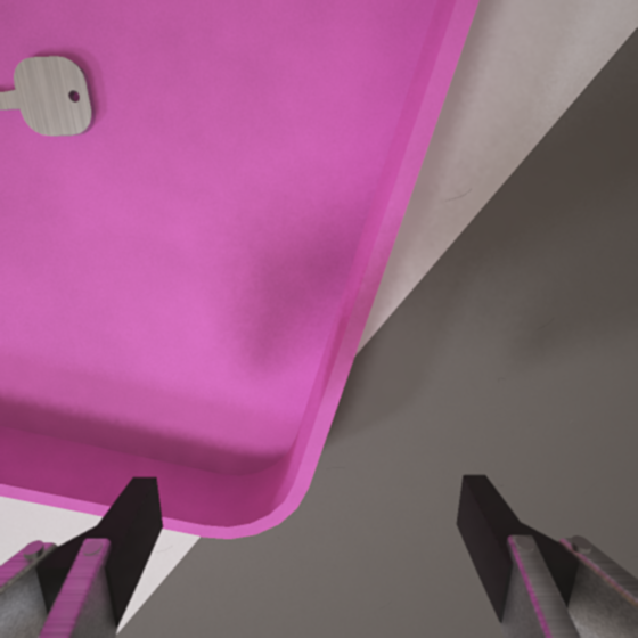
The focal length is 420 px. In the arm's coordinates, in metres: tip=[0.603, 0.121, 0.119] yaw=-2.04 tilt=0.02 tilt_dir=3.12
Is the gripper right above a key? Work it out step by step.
Key: at (51, 96)
Spot straight below the gripper: (310, 451)
Error right in the image ~ -0.092 m
Error up in the image ~ 0.131 m
Image right, in the arm's axes = (cos(yaw), sin(yaw)) = (cos(-2.04), sin(-2.04)) = (-0.452, -0.892)
Image up, in the arm's axes = (-sin(yaw), cos(yaw)) = (0.892, -0.452)
Move = error right * image right + error up * image up = -0.092 * (-0.452, -0.892) + 0.131 * (0.892, -0.452) = (0.158, 0.023) m
New position = tip + move = (0.603, 0.121) + (0.158, 0.023) = (0.761, 0.144) m
Length of the move = sqrt(0.158**2 + 0.023**2) = 0.160 m
Lined up (within 0.02 m)? 0.160 >= 0.02, so no
